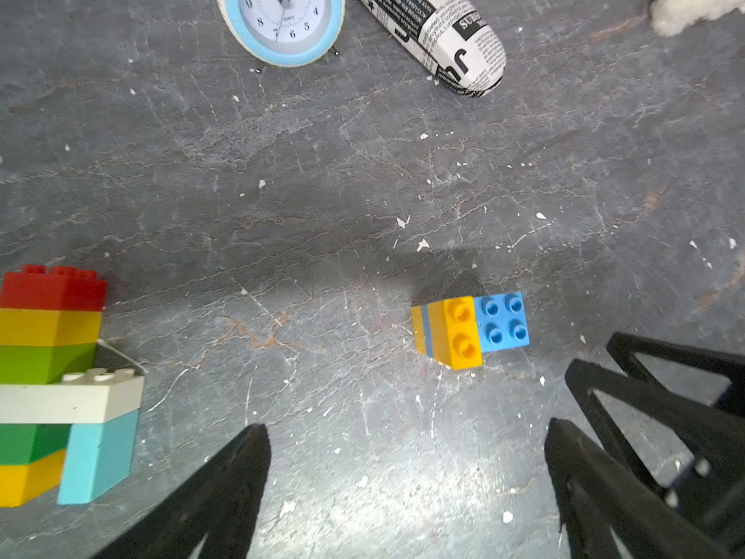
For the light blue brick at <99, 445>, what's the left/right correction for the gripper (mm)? Just about 172 mm left.
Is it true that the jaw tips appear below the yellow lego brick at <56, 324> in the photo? Yes.
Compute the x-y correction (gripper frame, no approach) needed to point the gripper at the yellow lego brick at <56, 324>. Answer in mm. In the tool frame, pointing the fingers straight at the yellow lego brick at <56, 324> calls for a shift of 201 mm left and 20 mm down.
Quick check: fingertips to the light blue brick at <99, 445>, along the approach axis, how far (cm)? The light blue brick at <99, 445> is 5.1 cm ahead.
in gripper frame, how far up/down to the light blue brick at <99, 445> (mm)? For the arm to point straight at the light blue brick at <99, 445>, its up/down shift in the tool frame is 74 mm down.
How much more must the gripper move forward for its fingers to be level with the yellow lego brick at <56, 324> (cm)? Estimated 8.3 cm.
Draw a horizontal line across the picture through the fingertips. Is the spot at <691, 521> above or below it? The spot at <691, 521> appears below the fingertips in the picture.
